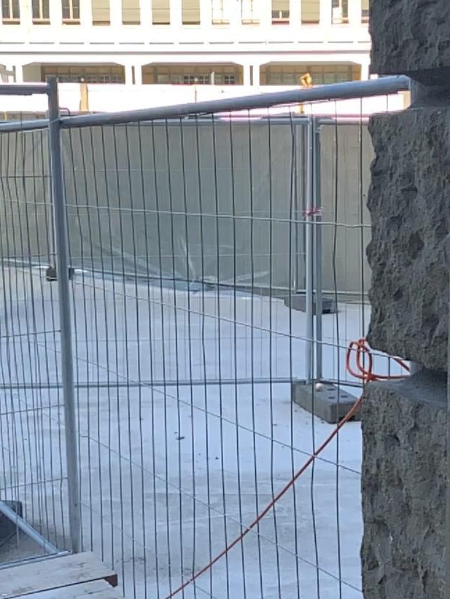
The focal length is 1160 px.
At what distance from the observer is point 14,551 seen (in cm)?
462

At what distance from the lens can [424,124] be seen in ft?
6.31

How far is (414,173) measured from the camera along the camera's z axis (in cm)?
198

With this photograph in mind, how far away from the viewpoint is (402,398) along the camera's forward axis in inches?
81.7

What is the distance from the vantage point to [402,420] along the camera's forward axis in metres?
2.06
